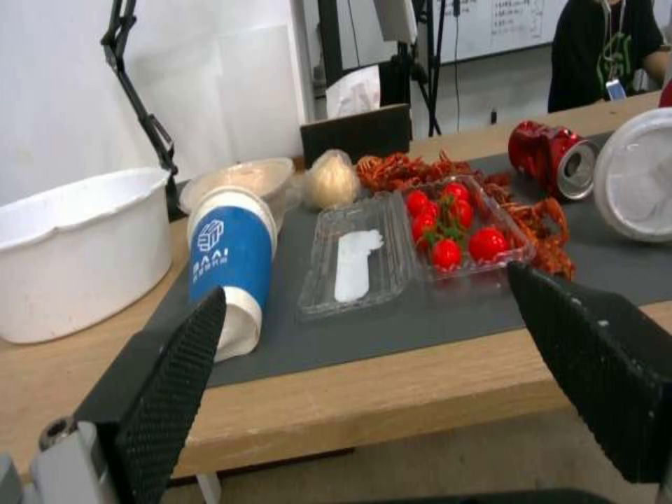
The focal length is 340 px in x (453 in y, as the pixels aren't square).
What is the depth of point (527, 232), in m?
0.299
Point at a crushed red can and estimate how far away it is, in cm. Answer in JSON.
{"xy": [554, 156], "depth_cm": 40.3}
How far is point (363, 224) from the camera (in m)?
0.436
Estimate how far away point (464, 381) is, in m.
0.223
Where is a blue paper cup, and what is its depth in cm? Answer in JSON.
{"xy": [232, 232], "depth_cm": 31.0}
